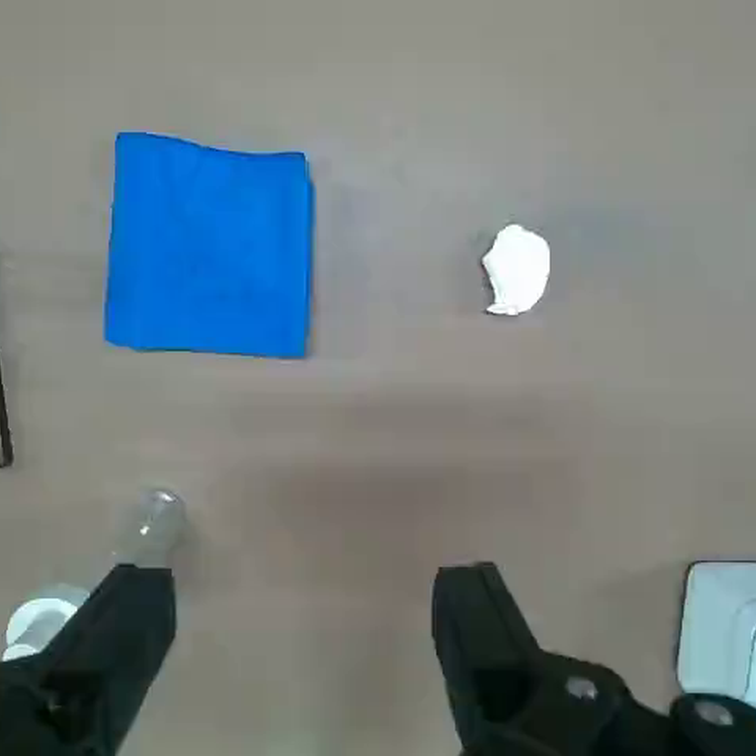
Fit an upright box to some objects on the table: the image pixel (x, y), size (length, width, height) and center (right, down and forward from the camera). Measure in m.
1. blue cloth: [210, 251], [0.187, 0.184, 0.020], [-0.152, -0.117, 0.552] m

